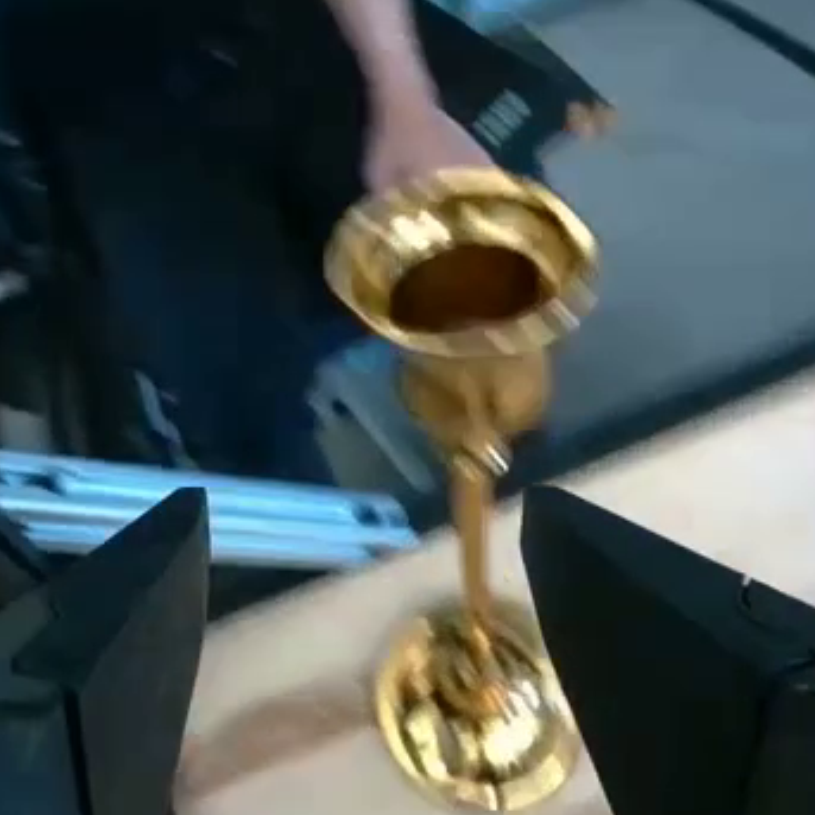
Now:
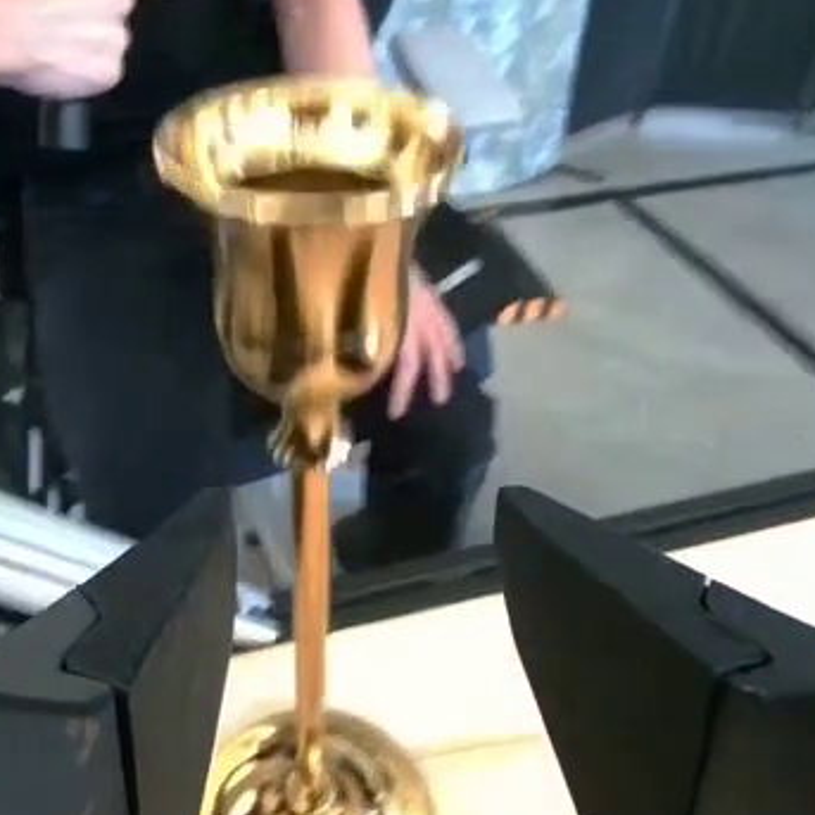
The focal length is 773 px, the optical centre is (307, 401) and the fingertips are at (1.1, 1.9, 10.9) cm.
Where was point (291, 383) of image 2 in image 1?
[455, 425]
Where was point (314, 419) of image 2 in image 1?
[476, 445]
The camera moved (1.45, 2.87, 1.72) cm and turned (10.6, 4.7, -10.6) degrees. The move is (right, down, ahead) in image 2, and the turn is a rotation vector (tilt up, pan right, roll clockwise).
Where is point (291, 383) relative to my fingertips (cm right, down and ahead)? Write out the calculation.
Same point in image 1: (455, 425)
Lens distortion: small
With the camera's turn undone = (455, 425) rotated by (-10.6, -4.7, 10.6) degrees = (373, 590)
Shift in y = 590 - 383 = 207 px
Pixels from centre = 590 - 401 = 189 px
Depth = (focal length * move down - pixels from centre * move ahead) / shift = (773 * 2.87 - 189 * 1.72) / 207 = (2218.51 - 325.08) / 207 = 1893.43 / 207 = 9.1 cm
Right of the camera = (x - centre x) * depth / focal length = (291 - 307) * 9.1 / 773 = -0.2 cm
Down from the camera = (y - centre y) * depth / focal length = (383 - 401) * 9.1 / 773 = -0.2 cm
From the fingertips = (right, down, depth) - fingertips = (-0.2, -0.2, 9.1) - (1.1, 1.9, 10.9) = (-1.3, -2.1, -1.8) cm
Would closing now pinch that exact spot? no
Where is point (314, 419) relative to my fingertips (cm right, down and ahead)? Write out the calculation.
Same point in image 1: (476, 445)
Lens distortion: small
With the camera's turn undone = (476, 445) rotated by (-10.6, -4.7, 10.6) degrees = (391, 615)
Shift in y = 615 - 419 = 196 px
Pixels from centre = 615 - 401 = 214 px
Depth = (focal length * move down - pixels from centre * move ahead) / shift = (773 * 2.87 - 214 * 1.72) / 196 = (2218.51 - 368.08) / 196 = 1850.43 / 196 = 9.4 cm
Right of the camera = (x - centre x) * depth / focal length = (314 - 307) * 9.4 / 773 = 0.1 cm
Down from the camera = (y - centre y) * depth / focal length = (419 - 401) * 9.4 / 773 = 0.2 cm
From the fingertips = (right, down, depth) - fingertips = (0.1, 0.2, 9.4) - (1.1, 1.9, 10.9) = (-1.0, -1.7, -1.5) cm
Would closing now pinch that exact spot? no
